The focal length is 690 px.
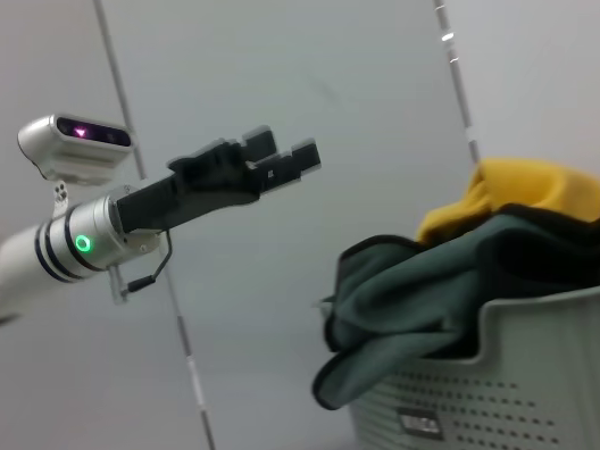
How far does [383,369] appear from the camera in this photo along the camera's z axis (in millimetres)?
453

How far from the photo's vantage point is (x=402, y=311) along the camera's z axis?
0.449 meters

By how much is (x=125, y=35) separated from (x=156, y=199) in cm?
35.0

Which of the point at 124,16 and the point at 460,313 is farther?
the point at 124,16

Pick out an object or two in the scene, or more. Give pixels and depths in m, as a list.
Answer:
- towel (411,292): 0.446 m

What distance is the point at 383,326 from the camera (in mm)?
458

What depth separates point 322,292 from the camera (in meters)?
0.784

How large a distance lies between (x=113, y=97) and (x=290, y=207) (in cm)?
22.7

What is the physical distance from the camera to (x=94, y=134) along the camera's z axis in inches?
19.83

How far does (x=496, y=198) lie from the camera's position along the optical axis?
0.513 m

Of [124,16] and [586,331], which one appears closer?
[586,331]

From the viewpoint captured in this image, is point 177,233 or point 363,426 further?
point 177,233

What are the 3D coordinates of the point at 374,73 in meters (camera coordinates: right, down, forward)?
(0.087, -0.178, 0.811)

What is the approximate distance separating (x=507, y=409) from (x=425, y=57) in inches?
20.48

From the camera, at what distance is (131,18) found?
75.1 cm

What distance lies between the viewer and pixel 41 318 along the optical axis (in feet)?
2.320

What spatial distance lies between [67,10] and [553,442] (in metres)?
0.627

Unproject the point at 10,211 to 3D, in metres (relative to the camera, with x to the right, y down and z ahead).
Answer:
(-0.299, -0.013, 0.715)
